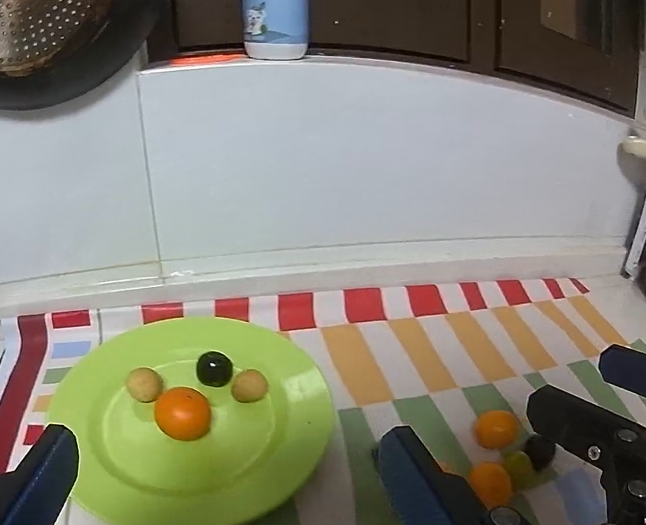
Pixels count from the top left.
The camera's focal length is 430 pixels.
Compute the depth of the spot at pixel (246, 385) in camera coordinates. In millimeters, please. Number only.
312
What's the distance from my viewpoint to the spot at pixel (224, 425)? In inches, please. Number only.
11.6
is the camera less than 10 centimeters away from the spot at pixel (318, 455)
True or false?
False
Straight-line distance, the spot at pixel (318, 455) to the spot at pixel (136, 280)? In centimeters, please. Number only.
25.2
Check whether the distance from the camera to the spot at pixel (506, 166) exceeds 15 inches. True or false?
True
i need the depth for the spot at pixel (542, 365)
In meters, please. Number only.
0.394
